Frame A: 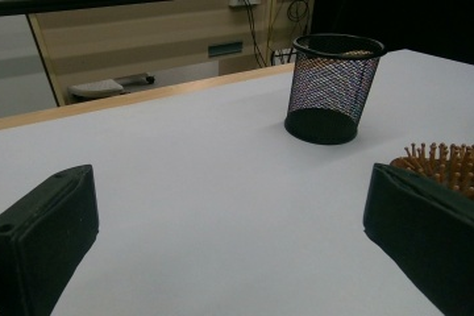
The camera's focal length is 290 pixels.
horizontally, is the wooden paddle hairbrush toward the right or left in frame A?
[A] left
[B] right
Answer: B
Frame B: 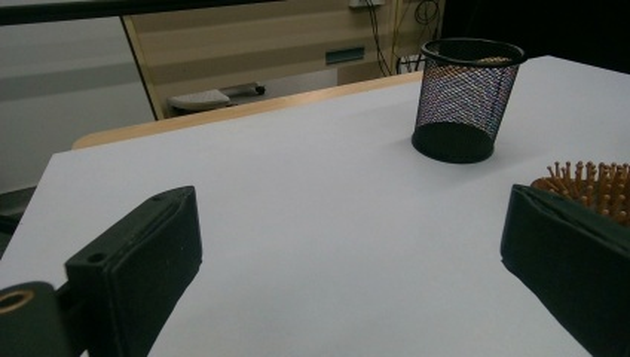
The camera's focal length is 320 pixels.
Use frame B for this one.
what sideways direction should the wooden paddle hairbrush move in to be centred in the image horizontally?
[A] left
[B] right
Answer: A
